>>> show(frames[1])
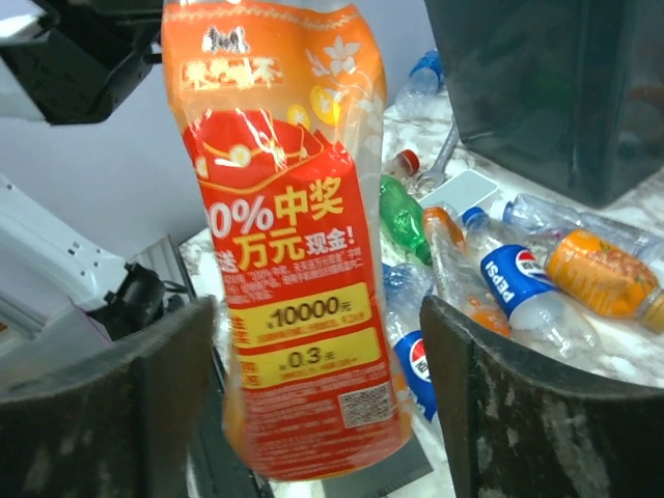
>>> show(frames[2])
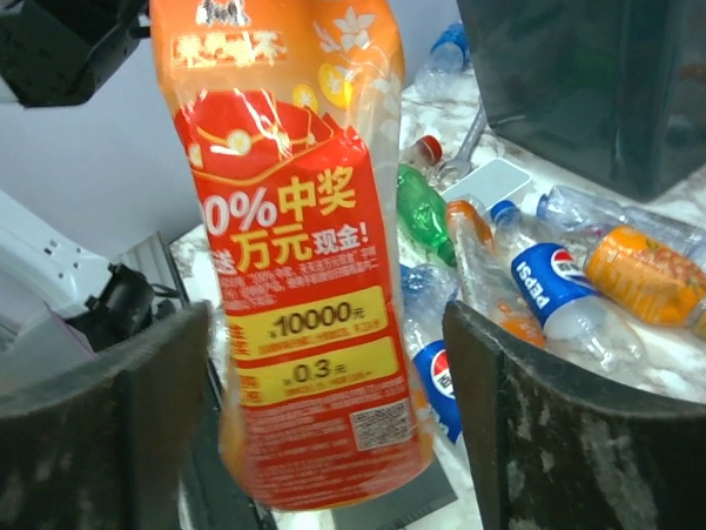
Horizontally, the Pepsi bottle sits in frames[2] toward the right.
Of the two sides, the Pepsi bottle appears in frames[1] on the right.
